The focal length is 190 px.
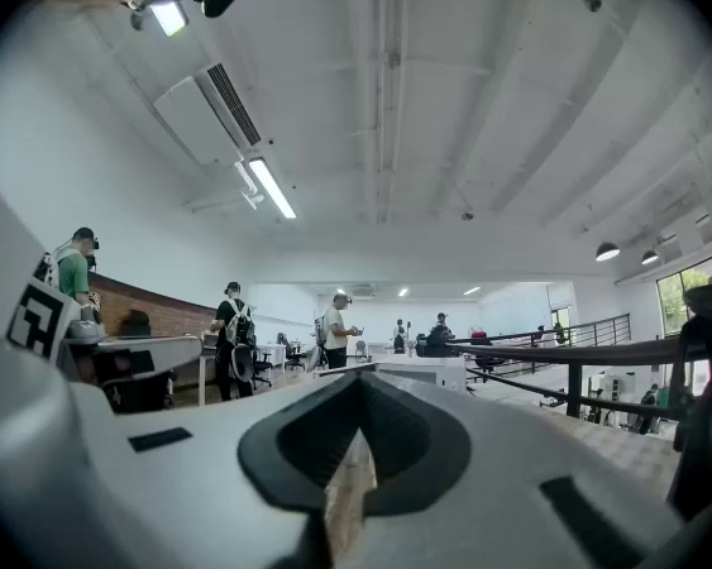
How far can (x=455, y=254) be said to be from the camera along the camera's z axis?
3.605 meters

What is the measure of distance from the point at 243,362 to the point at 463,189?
14.687ft

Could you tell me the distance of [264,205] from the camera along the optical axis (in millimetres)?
3199

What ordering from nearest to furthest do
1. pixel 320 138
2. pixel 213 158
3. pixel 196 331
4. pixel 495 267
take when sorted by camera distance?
pixel 213 158
pixel 320 138
pixel 196 331
pixel 495 267

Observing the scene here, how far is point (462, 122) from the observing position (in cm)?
180.5

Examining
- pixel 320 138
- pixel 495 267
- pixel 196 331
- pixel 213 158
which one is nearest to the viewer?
pixel 213 158

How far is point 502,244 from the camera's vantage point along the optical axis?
352.5 cm

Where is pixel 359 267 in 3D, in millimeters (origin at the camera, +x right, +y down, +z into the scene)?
(75, -338, 3739)

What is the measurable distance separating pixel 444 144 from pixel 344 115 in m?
1.459

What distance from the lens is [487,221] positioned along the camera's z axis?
3.660m

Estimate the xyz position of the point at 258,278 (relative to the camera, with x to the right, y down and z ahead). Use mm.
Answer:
(-2124, -117, 3897)

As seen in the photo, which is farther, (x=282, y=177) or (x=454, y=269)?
(x=454, y=269)

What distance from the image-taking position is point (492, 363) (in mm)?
3420

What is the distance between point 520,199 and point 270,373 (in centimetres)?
662.3

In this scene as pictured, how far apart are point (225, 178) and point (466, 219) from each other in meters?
3.857

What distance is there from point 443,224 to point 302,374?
4.854 meters

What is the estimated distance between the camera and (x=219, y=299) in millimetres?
3085

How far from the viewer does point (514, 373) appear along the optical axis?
3.198m

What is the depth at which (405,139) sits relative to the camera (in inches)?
85.72

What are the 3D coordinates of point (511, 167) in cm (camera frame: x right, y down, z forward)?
(262.9, -196.5, 234.9)

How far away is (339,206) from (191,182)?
2686 mm

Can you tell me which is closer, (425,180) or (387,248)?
(425,180)

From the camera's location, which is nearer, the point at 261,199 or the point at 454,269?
the point at 261,199
